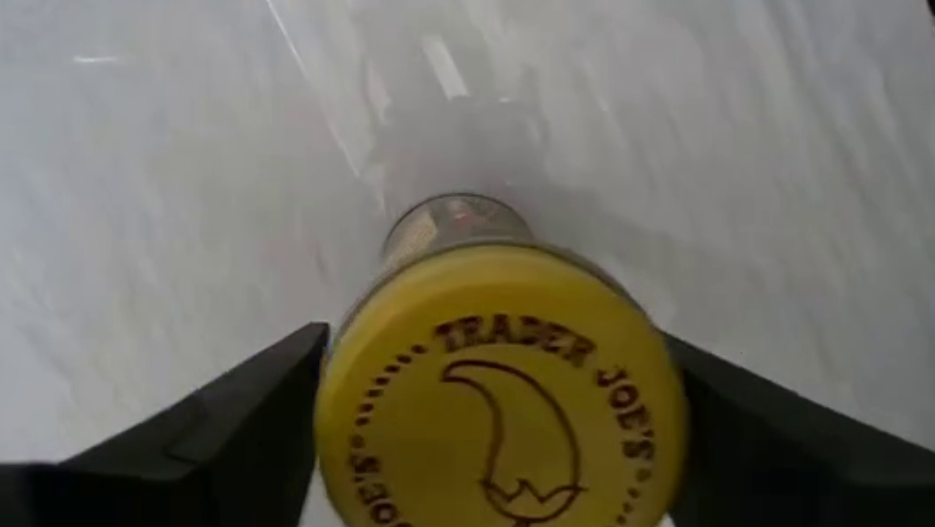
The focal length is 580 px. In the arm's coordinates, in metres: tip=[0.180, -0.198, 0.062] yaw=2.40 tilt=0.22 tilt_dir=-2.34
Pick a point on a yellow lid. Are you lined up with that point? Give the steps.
Yellow lid: at (347, 417)
Spot straight below the gripper: (484, 352)
Gap right in the image ≈ -0.020 m
Gap up in the image ≈ 0.004 m
Image right, in the arm's axes = (cos(yaw), sin(yaw)) = (cos(2.40), sin(2.40)) = (-0.737, 0.675)
Image up, in the arm's axes = (-sin(yaw), cos(yaw)) = (-0.675, -0.737)
Move = gap right × image right + gap up × image up = -0.020 × (-0.737, 0.675) + 0.004 × (-0.675, -0.737) = (0.012, -0.016) m
New position = tip + move = (0.180, -0.198) + (0.012, -0.016) = (0.192, -0.214) m
Distance to move = √(0.012² + (-0.016)²) = 0.02000 m
Lined up (within 0.02 m)? 0.02000 ≥ 0.02, so no
